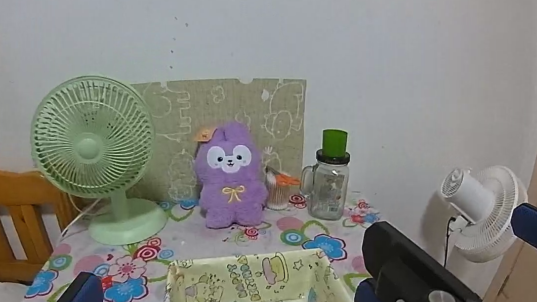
<question>Someone behind the camera is looking at the green lid. Which way should they turn their head to see the purple plush, right or left?</question>
<answer>left</answer>
<question>Suppose a hand passes sideways just in front of the lens, blocking the purple plush later than the green lid. From which side, right or left, did it enter?</question>
<answer>right</answer>
